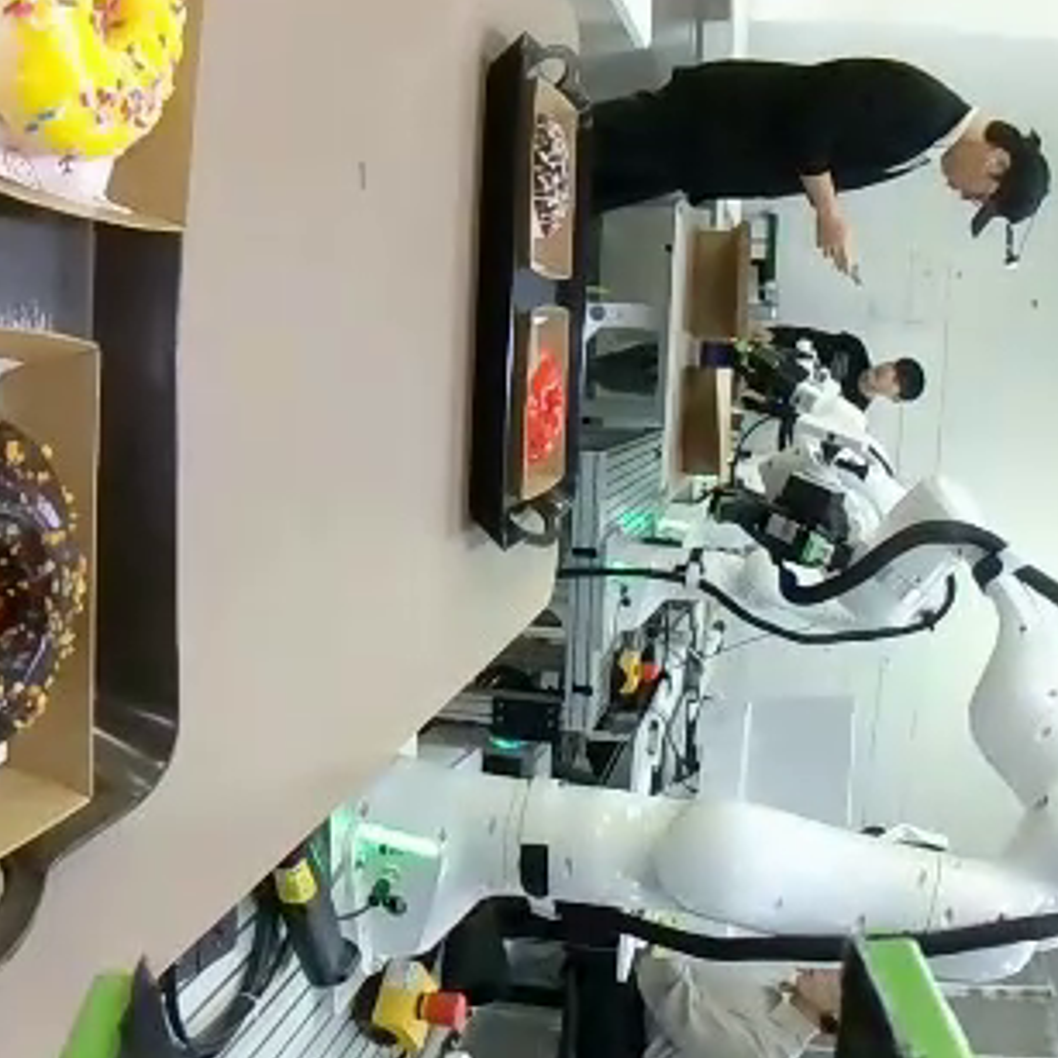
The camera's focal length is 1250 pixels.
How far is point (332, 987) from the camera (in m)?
1.017
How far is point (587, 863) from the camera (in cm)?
113.0
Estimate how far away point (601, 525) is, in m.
2.809
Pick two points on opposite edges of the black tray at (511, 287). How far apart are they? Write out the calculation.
Actual span ≈ 40.6 cm
Opposite edges: (525, 540), (542, 47)
Span in pixels = √((542 - 525)² + (540 - 47)²) = 493 px
